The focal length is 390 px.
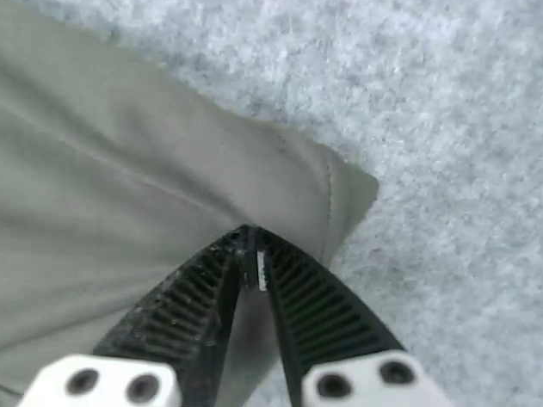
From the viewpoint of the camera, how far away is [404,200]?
0.412 feet

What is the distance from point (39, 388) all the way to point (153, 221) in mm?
58

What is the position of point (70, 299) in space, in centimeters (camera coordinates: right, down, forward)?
(-6.6, 3.2, 12.8)

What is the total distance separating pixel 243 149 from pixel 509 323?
116mm

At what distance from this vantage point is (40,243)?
121mm

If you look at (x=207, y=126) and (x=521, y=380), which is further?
(x=521, y=380)

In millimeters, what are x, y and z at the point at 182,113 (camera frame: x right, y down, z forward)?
(-26, -26, 111)

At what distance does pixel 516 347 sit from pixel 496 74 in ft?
0.334

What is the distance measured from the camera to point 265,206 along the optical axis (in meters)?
0.121

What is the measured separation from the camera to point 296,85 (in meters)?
0.111

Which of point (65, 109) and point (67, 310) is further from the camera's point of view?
point (67, 310)

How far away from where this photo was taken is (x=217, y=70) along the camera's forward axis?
10.9 cm

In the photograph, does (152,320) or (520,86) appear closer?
(152,320)

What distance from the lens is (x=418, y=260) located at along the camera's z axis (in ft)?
0.438

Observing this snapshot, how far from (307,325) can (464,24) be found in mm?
92

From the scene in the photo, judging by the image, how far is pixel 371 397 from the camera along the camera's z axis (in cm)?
7.1

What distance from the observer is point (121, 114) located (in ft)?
0.362

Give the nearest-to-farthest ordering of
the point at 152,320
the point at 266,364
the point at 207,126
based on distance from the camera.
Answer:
1. the point at 152,320
2. the point at 207,126
3. the point at 266,364

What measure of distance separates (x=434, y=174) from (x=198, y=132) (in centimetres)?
7.4

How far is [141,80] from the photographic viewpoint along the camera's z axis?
0.353 ft

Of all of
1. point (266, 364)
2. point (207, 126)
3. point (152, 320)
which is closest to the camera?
point (152, 320)

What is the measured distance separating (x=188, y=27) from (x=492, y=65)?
87 mm

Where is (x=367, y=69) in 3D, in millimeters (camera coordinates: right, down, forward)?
(27, -38, 111)
